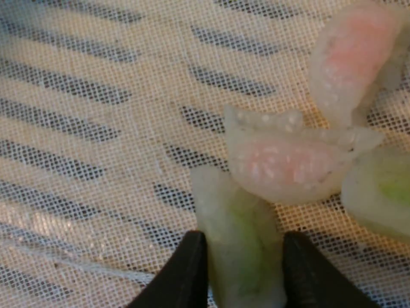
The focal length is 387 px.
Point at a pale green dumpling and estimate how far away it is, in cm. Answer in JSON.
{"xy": [236, 214], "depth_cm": 11.3}
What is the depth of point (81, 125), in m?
0.131
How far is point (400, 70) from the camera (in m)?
0.117
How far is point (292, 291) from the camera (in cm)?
10.3
